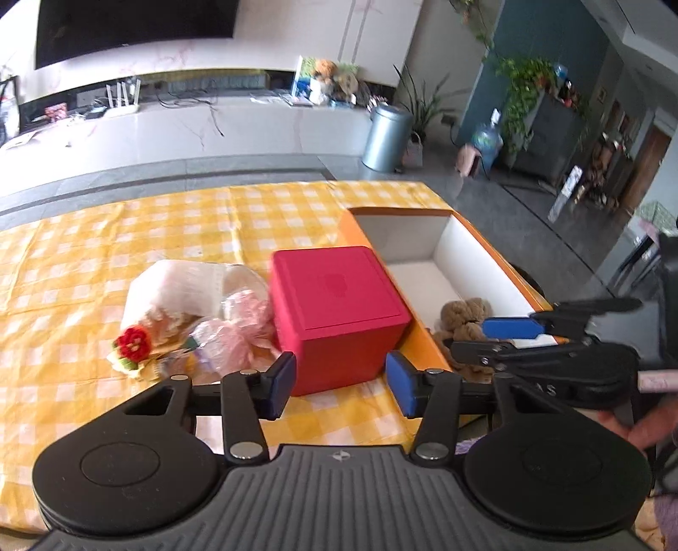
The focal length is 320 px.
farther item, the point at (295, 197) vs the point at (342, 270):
The point at (295, 197).
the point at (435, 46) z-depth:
173.0 cm.
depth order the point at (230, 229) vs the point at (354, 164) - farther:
The point at (354, 164).
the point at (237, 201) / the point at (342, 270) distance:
35.1 cm.
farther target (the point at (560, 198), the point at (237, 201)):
The point at (560, 198).
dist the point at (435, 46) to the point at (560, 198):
213.9 cm.
